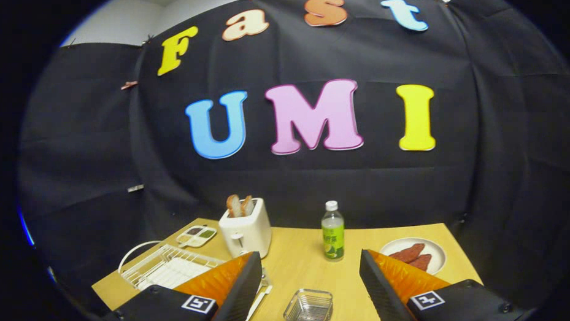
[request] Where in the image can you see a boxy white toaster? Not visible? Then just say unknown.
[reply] (246, 231)
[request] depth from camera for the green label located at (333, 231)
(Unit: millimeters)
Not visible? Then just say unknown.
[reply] about 472 millimeters
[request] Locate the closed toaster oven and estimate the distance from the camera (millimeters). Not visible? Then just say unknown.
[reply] unknown
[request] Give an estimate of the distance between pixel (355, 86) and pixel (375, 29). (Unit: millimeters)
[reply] about 348 millimeters
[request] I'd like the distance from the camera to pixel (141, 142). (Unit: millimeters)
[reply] about 934 millimeters
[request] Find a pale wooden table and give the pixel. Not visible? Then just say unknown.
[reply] (300, 252)
